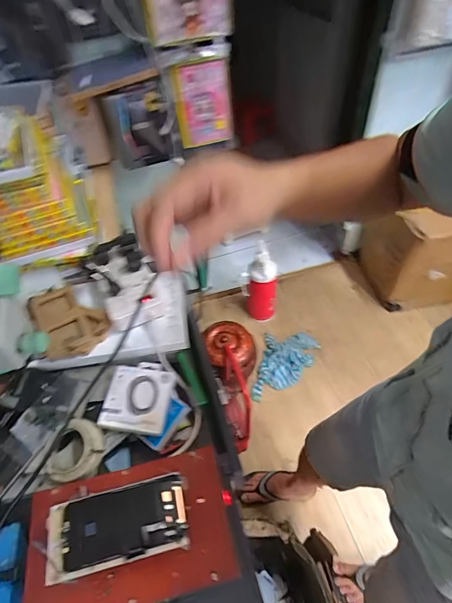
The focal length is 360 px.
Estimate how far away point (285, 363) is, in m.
1.54
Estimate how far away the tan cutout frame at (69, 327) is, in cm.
68.9
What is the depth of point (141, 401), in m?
0.61
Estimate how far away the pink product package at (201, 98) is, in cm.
111.0
